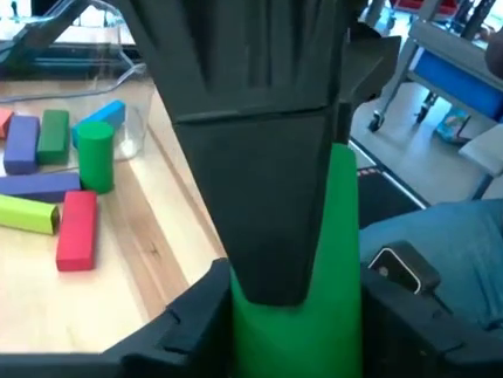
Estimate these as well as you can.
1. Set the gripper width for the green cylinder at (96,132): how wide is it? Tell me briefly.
The estimated width of the green cylinder at (96,132) is 2.7 centimeters.
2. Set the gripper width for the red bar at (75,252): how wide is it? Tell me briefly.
The estimated width of the red bar at (75,252) is 2.5 centimeters.
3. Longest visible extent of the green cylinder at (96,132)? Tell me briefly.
The longest measurement of the green cylinder at (96,132) is around 6.0 centimeters.
